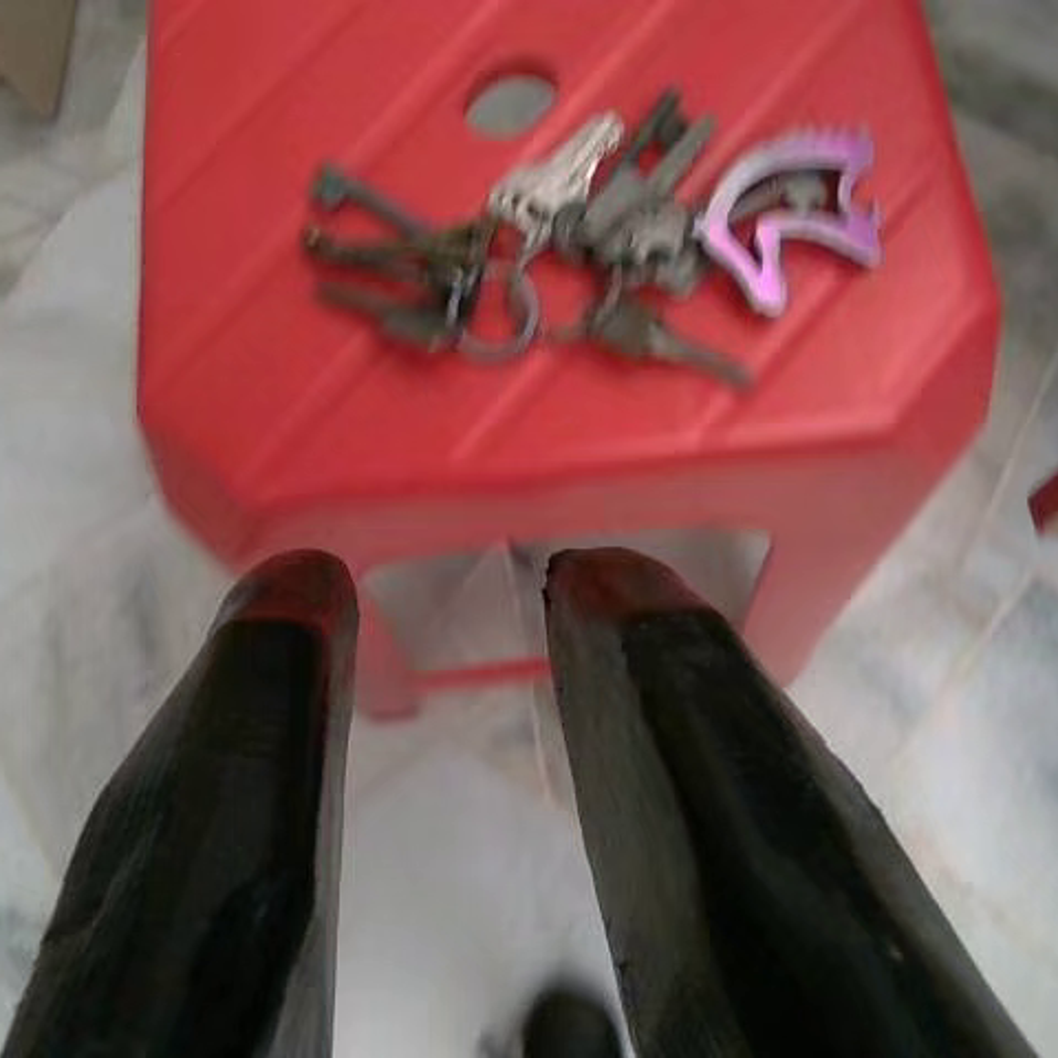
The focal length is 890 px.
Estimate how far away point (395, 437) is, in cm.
28.1
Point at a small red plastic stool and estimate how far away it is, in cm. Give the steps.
Pixel: (386, 452)
Edge pixels: (137, 340), (995, 340)
Apparent size = 995 - 137 = 858 px
Actual size ≈ 27.8 cm
Distance from the camera = focal length × actual size / apparent size = 890 × 27.8 / 858 = 28.8 cm
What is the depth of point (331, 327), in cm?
29.7
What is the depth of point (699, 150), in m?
0.289
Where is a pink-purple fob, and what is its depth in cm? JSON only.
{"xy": [768, 267], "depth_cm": 26.8}
